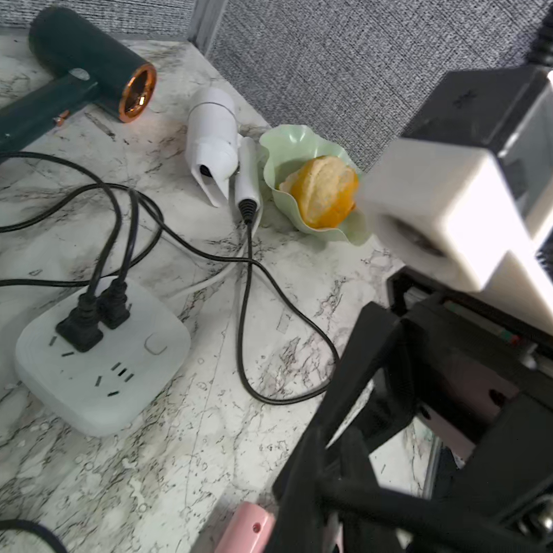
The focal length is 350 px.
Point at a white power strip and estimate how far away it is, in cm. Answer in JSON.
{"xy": [97, 386], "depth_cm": 24.3}
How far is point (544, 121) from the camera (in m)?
0.07
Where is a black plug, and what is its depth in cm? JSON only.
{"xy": [80, 330], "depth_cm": 24.1}
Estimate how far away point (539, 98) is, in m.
0.07
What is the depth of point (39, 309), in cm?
27.4
